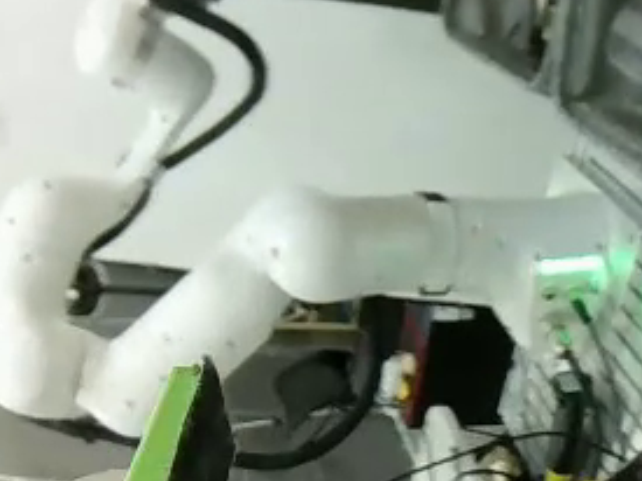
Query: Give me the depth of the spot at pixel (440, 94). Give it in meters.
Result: 1.383 m
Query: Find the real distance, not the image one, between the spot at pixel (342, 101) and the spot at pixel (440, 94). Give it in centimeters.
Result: 16.3 cm
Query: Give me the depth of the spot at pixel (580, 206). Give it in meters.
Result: 0.911 m
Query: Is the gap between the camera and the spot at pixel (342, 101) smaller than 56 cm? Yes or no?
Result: no
